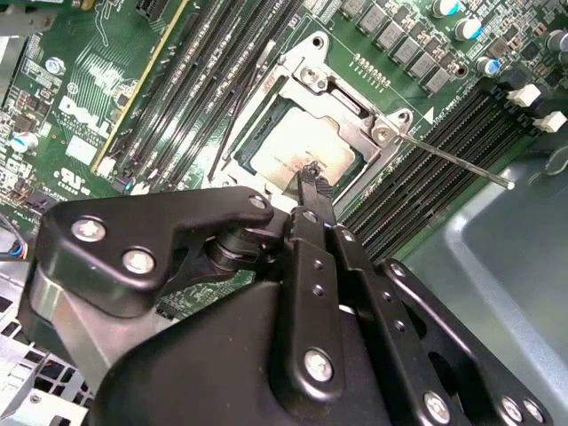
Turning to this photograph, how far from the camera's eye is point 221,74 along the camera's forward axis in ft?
0.539

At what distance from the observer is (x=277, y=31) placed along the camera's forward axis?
0.156 meters

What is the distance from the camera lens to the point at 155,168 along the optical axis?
18.4cm

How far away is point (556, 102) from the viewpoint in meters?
0.171

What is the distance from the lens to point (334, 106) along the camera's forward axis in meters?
0.167

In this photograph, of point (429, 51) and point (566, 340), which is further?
point (429, 51)

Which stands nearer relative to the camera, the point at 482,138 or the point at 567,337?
the point at 567,337

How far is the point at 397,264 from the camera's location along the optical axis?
0.419 ft

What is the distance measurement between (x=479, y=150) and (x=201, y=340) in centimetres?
17.3

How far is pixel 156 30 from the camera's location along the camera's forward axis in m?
0.158

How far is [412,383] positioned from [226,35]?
0.497 feet

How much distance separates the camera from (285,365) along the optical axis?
63mm

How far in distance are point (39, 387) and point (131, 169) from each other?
0.515 ft

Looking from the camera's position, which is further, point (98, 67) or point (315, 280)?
point (98, 67)

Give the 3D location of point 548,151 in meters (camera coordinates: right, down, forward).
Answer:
(0.133, -0.030, 0.174)

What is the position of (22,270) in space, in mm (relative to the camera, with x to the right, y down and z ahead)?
(-179, 41, 239)

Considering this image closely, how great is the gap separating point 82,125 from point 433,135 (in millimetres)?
178
